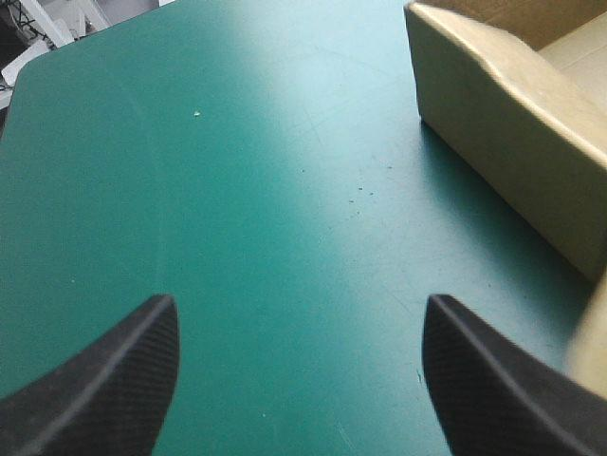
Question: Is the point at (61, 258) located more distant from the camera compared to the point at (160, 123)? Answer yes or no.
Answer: no

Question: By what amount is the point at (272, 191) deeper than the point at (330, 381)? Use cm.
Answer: approx. 10.7 cm

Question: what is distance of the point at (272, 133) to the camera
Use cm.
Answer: approx. 44.3 cm

